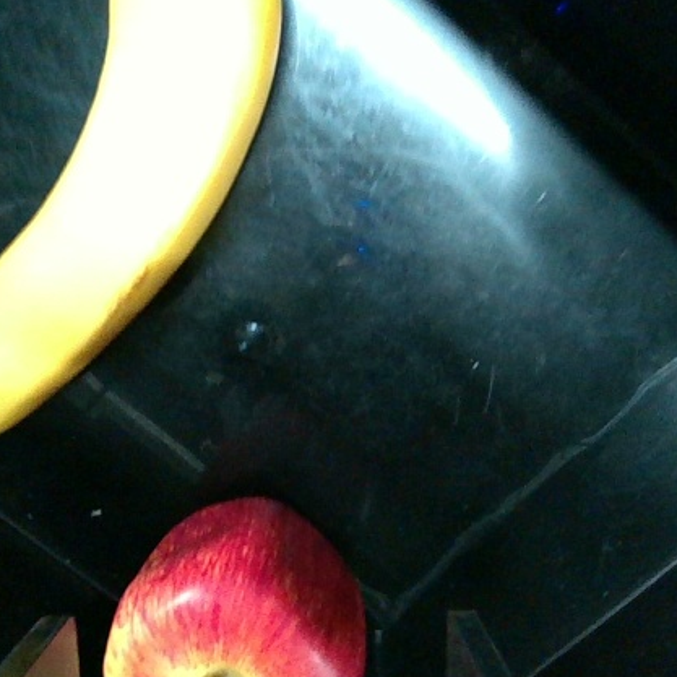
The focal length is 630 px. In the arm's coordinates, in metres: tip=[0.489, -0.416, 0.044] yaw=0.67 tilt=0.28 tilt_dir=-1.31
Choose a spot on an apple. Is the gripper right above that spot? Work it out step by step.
Apple: pixel (232, 671)
Going straight down, the gripper lands at: (265, 628)
Error right in the picture ≈ -0.007 m
Error up in the picture ≈ -0.002 m
Picture right, in the arm's axes = (cos(yaw), sin(yaw)) = (cos(0.67), sin(0.67)) = (0.784, 0.621)
Picture up, in the arm's axes = (-sin(yaw), cos(yaw)) = (-0.621, 0.784)
Move = error right · picture right + error up · picture up = -0.007 · (0.784, 0.621) + (-0.002) · (-0.621, 0.784) = (-0.004, -0.006) m
Target = tip + move = (0.489, -0.416) + (-0.004, -0.006) = (0.485, -0.422) m
Distance to move = √((-0.004)² + (-0.006)²) = 0.007 m
Lined up (within 0.02 m)? 0.007 < 0.02, so yes
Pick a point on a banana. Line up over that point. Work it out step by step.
Banana: pixel (143, 184)
Going straight down, the gripper lands at: (265, 628)
Error right in the picture ≈ -0.026 m
Error up in the picture ≈ 0.111 m
Picture right, in the arm's axes = (cos(yaw), sin(yaw)) = (cos(0.67), sin(0.67)) = (0.784, 0.621)
Picture up, in the arm's axes = (-sin(yaw), cos(yaw)) = (-0.621, 0.784)
Move = error right · picture right + error up · picture up = -0.026 · (0.784, 0.621) + 0.111 · (-0.621, 0.784) = (-0.089, 0.071) m
Target = tip + move = (0.489, -0.416) + (-0.089, 0.071) = (0.400, -0.345) m
Distance to move = √((-0.089)² + 0.071²) = 0.114 m
Lined up to begin with (within 0.02 m)? 0.114 ≥ 0.02, so no
